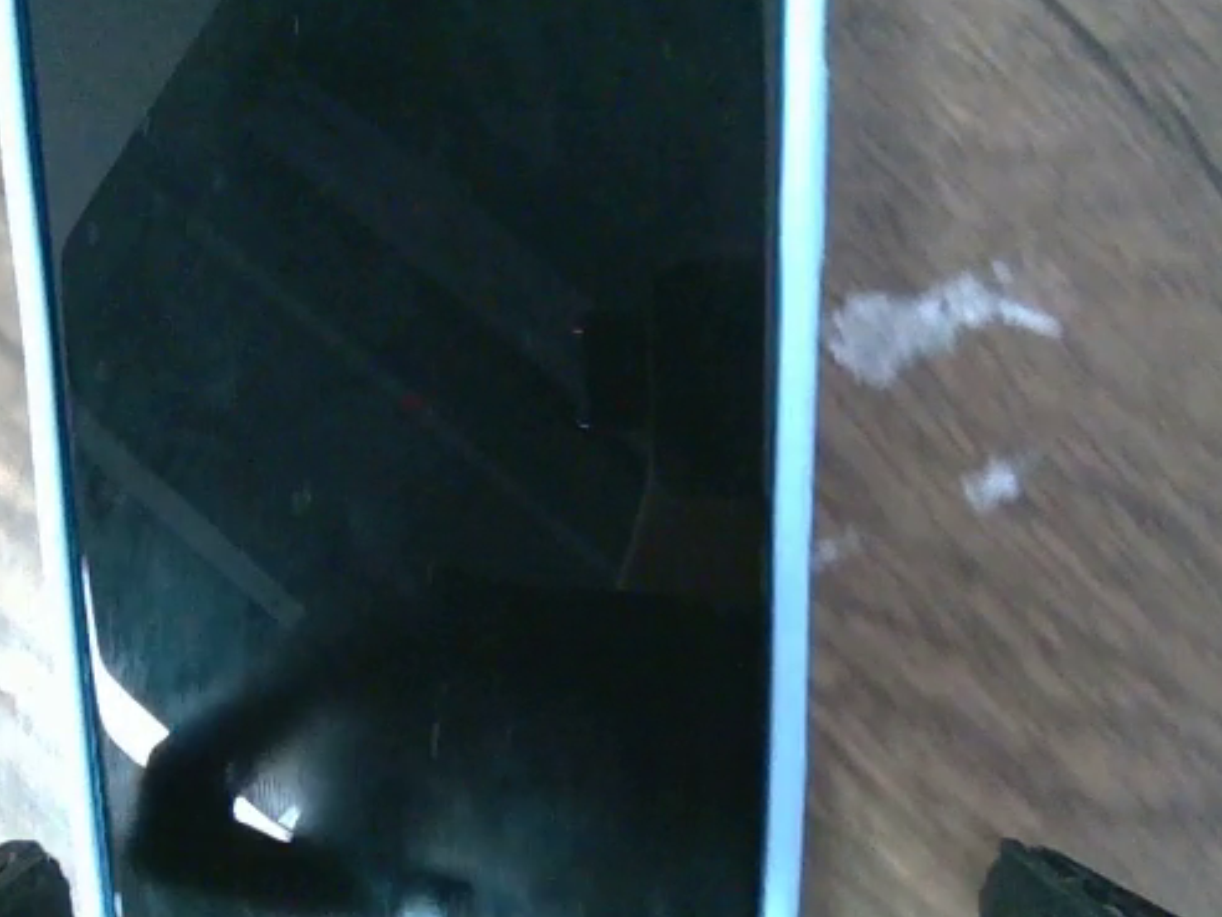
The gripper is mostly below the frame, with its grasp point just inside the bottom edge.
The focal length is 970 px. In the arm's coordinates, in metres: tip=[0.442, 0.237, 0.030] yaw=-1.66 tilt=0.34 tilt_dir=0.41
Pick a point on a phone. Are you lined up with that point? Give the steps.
Phone: at (420, 262)
Going straight down, the gripper lands at: (528, 903)
Offset right in the image ≈ -0.010 m
Offset up in the image ≈ 0.061 m
Image right, in the arm's axes = (cos(yaw), sin(yaw)) = (cos(-1.66), sin(-1.66)) = (-0.089, -0.996)
Image up, in the arm's axes = (-sin(yaw), cos(yaw)) = (0.996, -0.089)
Move = offset right · image right + offset up · image up = -0.010 · (-0.089, -0.996) + 0.061 · (0.996, -0.089) = (0.062, 0.005) m
Target = tip + move = (0.442, 0.237) + (0.062, 0.005) = (0.504, 0.242) m
Distance to move = √(0.062² + 0.005²) = 0.062 m
Lined up (within 0.02 m)? 0.062 ≥ 0.02, so no
